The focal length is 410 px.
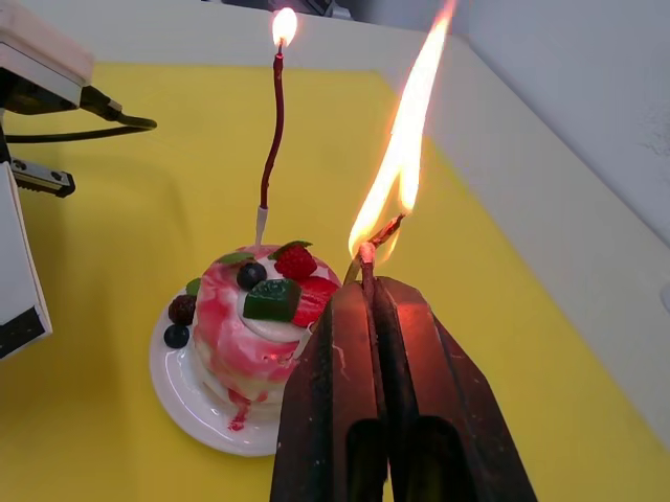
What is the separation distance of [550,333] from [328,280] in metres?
0.245

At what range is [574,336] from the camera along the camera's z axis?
0.369 metres

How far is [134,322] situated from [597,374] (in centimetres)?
36.7

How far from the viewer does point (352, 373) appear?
6.4cm

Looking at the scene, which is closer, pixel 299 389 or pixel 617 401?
pixel 299 389

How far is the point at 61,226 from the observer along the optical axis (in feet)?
0.921

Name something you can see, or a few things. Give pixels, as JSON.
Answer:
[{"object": "burning match", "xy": [379, 233]}]

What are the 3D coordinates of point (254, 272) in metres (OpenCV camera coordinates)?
(-0.041, 0.011, 0.210)

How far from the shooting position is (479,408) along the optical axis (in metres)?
0.063

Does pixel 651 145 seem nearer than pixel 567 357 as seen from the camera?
No

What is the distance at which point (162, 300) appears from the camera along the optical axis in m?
0.271

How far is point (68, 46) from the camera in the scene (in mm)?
176

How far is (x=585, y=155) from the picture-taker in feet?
2.079

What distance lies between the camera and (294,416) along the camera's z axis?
0.062m

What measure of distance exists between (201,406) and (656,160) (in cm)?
64.6

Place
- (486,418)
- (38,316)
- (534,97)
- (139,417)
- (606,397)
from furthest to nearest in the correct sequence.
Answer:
(534,97)
(606,397)
(139,417)
(38,316)
(486,418)

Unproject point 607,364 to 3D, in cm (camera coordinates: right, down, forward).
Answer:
(24.1, 10.1, 35.8)

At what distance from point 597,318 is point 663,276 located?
0.159 metres
